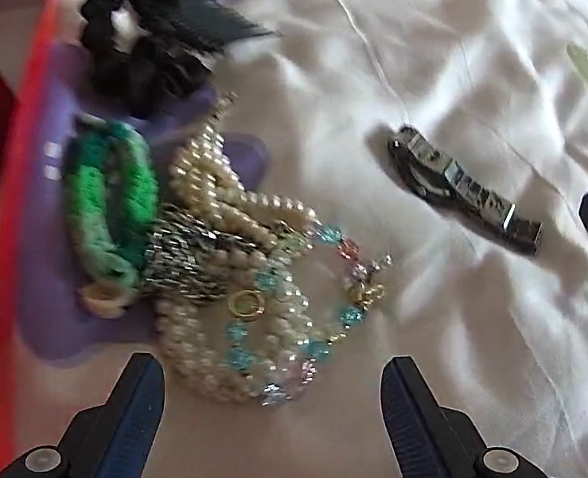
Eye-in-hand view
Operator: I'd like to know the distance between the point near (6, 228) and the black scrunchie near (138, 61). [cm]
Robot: Best guess: 10.4 cm.
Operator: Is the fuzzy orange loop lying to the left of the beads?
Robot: It's to the left, but it's green.
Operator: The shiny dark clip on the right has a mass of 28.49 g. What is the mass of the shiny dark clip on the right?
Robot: The clip's mass is 28.49 g.
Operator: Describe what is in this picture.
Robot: A tangle of pearly and colored beads lies on pale cloth with purple patches, along with a fuzzy loop, a dark ruffled item and a shiny dark clip, and two gripper fingers show at the bottom.
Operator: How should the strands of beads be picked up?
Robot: Lift them slowly and gently so the tangled strands don't snag or snap.
